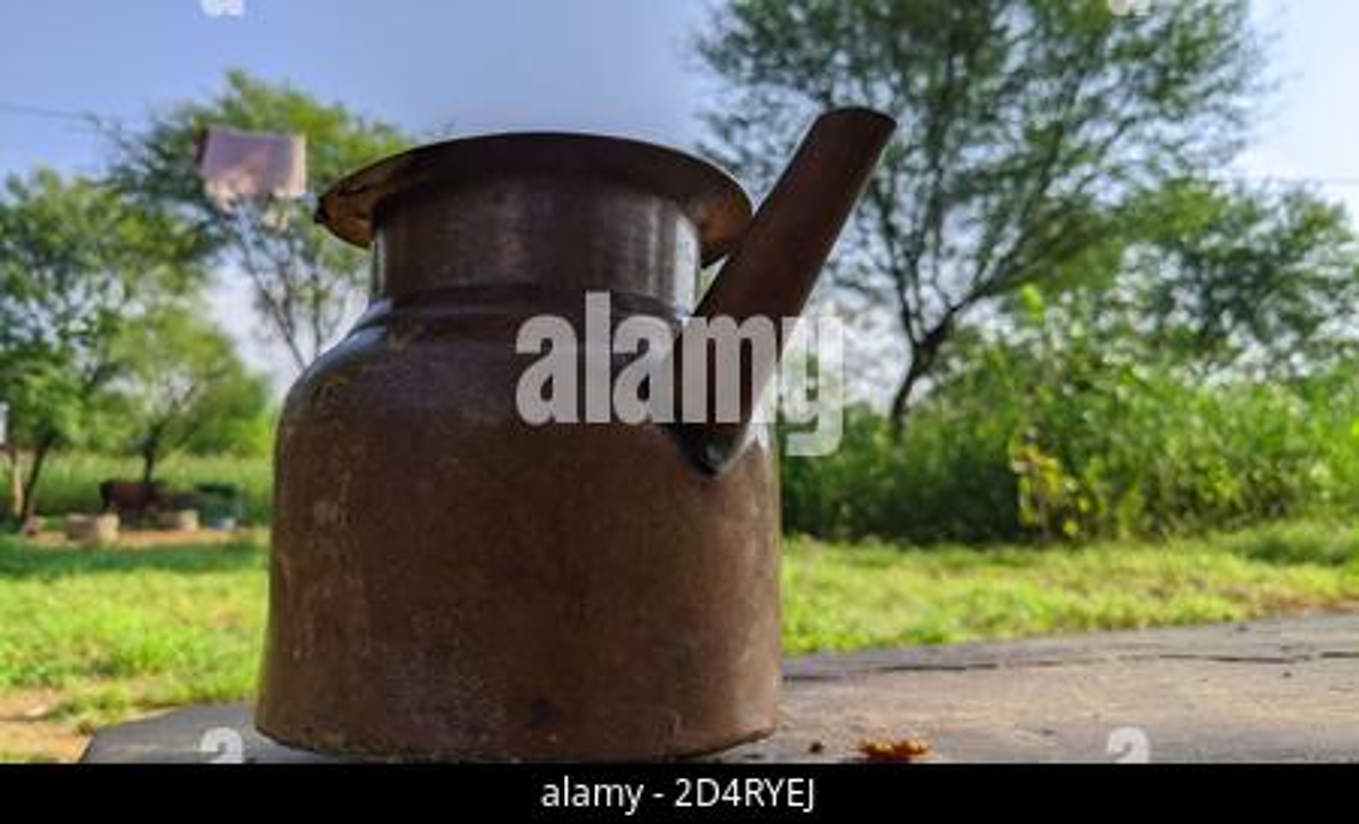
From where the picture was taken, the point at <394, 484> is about 44 centimetres away.
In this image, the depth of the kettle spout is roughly 47 centimetres.
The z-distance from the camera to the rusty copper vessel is 43 centimetres.
